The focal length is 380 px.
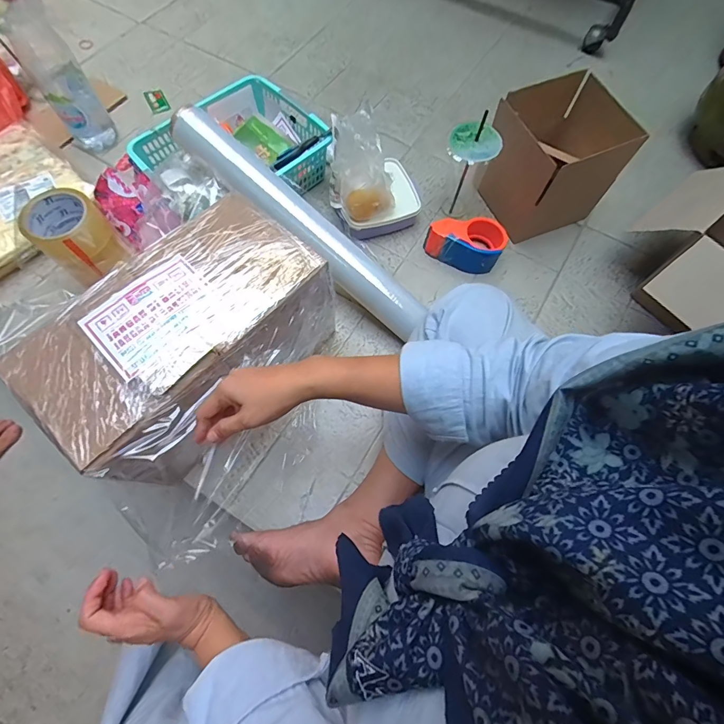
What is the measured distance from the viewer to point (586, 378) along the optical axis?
0.194 m

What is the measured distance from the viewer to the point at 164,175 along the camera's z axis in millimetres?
623

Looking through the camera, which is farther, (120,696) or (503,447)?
(120,696)

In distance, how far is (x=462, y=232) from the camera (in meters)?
0.683

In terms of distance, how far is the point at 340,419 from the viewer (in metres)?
0.624

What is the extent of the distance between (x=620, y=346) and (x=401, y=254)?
1.658 ft

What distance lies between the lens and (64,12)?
100.2cm

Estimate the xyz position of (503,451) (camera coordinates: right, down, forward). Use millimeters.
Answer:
(106, 67, 290)

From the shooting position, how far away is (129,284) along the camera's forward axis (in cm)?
46.2

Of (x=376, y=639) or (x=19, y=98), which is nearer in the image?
(x=376, y=639)

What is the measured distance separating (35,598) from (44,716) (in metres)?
0.190

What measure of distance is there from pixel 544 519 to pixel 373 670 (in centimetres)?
11.1

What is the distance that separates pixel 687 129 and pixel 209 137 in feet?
3.446

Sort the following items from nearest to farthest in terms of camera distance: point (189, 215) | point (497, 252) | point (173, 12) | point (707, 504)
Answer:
point (707, 504) < point (189, 215) < point (497, 252) < point (173, 12)

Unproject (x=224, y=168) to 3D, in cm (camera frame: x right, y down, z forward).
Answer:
(-21.9, -30.7, 61.2)

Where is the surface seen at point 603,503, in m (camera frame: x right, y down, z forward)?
(0.107, 0.063, 0.170)

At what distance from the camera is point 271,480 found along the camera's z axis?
57.3 cm

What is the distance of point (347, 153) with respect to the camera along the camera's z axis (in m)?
0.621

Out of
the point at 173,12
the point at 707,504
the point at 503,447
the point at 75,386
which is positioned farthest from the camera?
the point at 173,12

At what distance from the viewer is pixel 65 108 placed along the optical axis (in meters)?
0.747

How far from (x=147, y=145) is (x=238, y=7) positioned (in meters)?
0.641

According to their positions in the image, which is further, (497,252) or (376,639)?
(497,252)

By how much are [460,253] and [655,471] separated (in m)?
0.568
